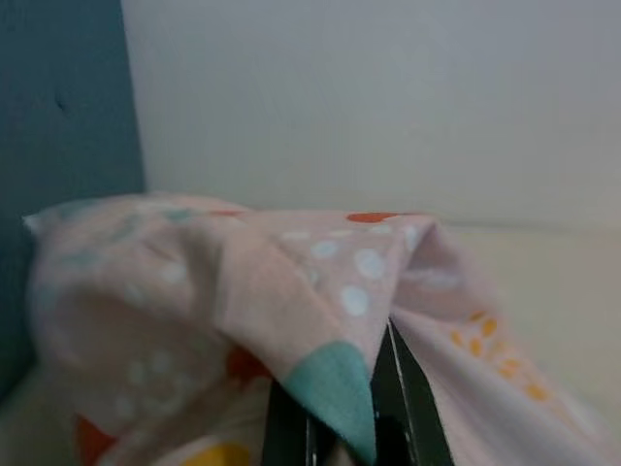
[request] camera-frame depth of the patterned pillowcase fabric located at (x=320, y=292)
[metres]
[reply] about 0.073 metres
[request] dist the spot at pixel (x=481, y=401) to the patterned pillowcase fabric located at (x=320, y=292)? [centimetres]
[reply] about 7.1 centimetres
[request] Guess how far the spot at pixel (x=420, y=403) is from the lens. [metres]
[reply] about 0.068 metres
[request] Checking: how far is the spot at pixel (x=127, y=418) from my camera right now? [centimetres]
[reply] about 12.5 centimetres
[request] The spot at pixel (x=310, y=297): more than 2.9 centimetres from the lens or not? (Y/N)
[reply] Y
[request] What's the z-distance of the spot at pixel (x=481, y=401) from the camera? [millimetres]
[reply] about 113 millimetres
